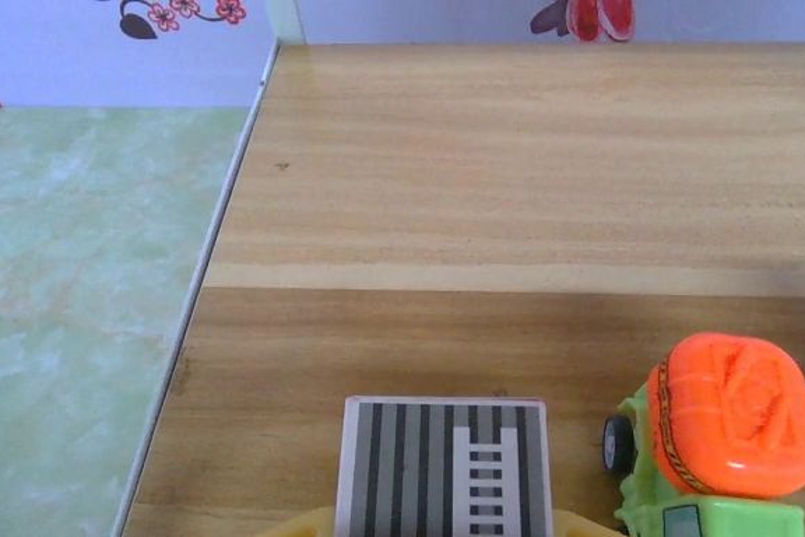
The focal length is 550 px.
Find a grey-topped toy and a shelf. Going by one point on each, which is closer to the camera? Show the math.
Grey-topped toy: at (446, 522), depth ≈ 6.4 cm
Shelf: at (547, 154), depth ≈ 17.8 cm
Comparison: 6.4 < 17.8
Closer: grey-topped toy
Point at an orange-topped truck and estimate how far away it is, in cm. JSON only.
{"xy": [721, 420], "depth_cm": 9.4}
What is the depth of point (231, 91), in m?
0.435
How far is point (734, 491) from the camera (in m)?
0.091
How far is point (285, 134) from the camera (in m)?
0.187
